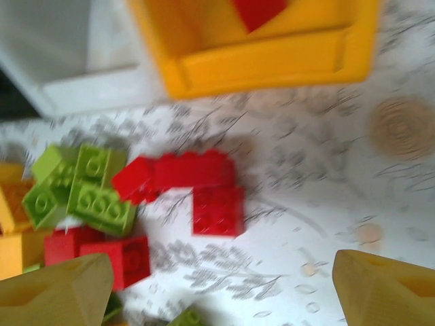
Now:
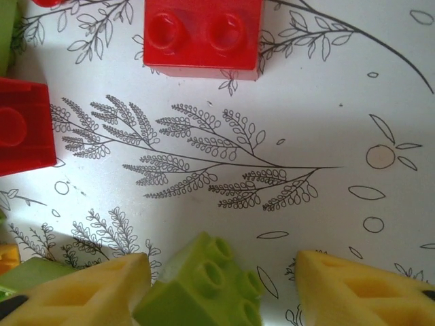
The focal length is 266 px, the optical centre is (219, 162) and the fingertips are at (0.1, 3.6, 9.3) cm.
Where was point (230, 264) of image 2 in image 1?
out of view
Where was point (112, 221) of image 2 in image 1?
[179, 307]
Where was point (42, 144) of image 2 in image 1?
[145, 266]
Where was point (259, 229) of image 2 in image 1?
[254, 312]
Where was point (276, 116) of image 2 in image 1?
[255, 250]
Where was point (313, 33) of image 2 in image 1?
[267, 211]
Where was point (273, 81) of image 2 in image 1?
[251, 234]
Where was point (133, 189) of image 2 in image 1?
[189, 289]
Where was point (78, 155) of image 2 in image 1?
[161, 271]
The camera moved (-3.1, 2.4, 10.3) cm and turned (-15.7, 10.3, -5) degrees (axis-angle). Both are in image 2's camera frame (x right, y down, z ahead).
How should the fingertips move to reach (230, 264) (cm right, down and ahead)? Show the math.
Match in image 1: out of view, so can't triangulate
Depth ≈ 9.2 cm
Right of the camera = (x − centre x) × depth / focal length = (230 − 219) × 9.2 / 266 = 0.4 cm
Down from the camera = (y − centre y) × depth / focal length = (264 − 162) × 9.2 / 266 = 3.5 cm
Offset = (right, down, depth) − fingertips = (0.4, 3.5, 9.2) − (0.1, 3.6, 9.3) = (0.3, -0.1, -0.1) cm
Between the fingers? yes
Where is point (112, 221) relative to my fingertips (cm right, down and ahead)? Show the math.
Match in image 1: (179, 307)
Lens distortion: small, but the shift is too small to rely on once the turn is undone
Depth ≈ 10.5 cm
Right of the camera = (x − centre x) × depth / focal length = (112 − 219) × 10.5 / 266 = -4.2 cm
Down from the camera = (y − centre y) × depth / focal length = (221 − 162) × 10.5 / 266 = 2.3 cm
Offset = (right, down, depth) − fingertips = (-4.2, 2.3, 10.5) − (0.1, 3.6, 9.3) = (-4.3, -1.3, 1.2) cm
Between the fingers? no
